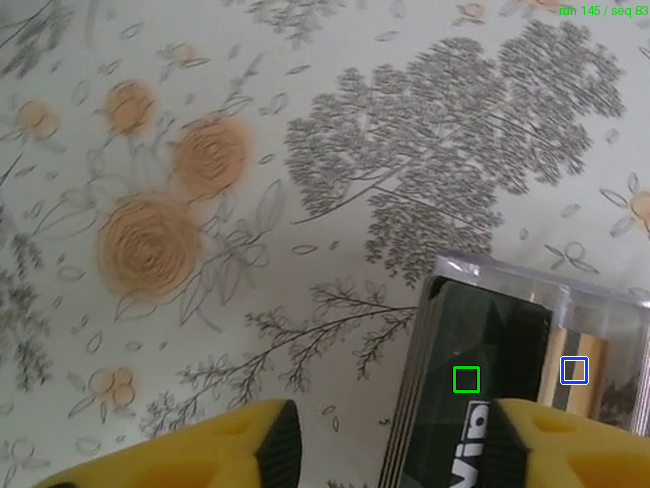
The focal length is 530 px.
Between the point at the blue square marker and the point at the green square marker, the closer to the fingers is the point at the green square marker.
